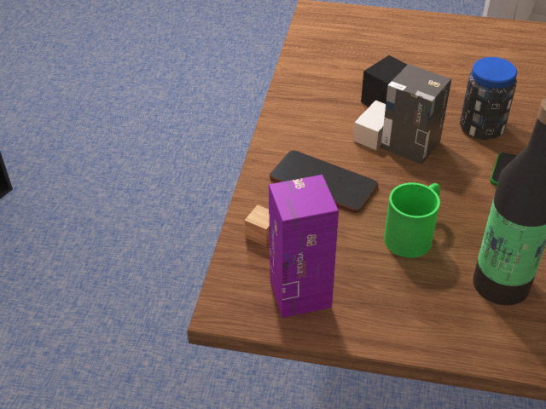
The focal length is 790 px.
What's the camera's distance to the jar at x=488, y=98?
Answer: roughly 1.23 m
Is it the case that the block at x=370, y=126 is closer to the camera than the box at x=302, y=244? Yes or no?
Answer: no
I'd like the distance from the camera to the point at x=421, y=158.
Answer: roughly 1.24 m
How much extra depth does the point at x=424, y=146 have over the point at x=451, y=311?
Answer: roughly 0.18 m
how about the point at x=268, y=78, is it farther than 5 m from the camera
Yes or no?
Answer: no
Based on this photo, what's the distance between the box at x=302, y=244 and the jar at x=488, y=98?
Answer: roughly 0.46 m
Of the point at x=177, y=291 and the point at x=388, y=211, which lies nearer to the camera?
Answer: the point at x=388, y=211
